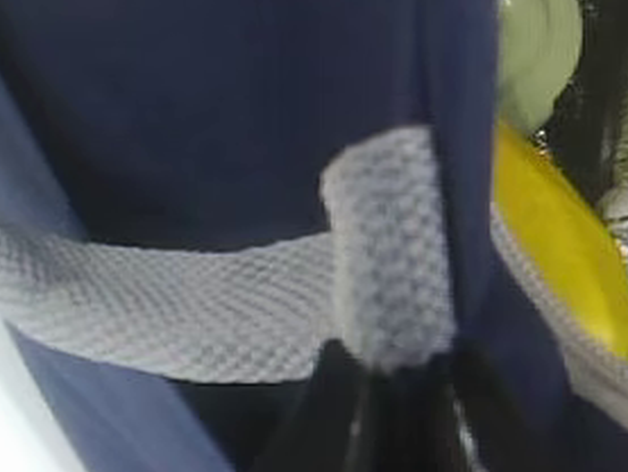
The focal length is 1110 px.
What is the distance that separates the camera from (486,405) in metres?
0.099

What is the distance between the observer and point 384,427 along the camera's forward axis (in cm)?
10.0

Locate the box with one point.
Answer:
(536, 28)

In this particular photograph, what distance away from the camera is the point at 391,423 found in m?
0.102

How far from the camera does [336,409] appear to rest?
100 mm

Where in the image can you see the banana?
(567, 246)

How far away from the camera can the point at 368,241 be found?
107 mm

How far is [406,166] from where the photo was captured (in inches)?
4.20

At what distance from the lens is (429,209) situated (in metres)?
0.107
